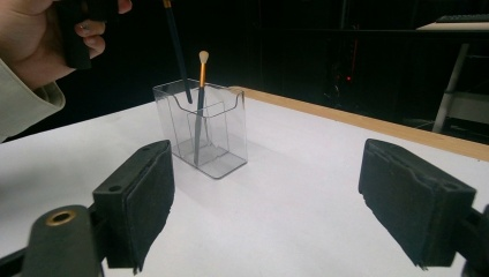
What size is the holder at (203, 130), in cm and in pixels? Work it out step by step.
Real span: about 13.6 cm
Edges: (198, 80), (203, 173)
Span in pixels = sqrt((203 - 198)^2 + (173 - 80)^2) = 93 px
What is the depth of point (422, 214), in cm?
6.6
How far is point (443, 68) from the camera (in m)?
1.573
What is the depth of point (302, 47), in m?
1.536
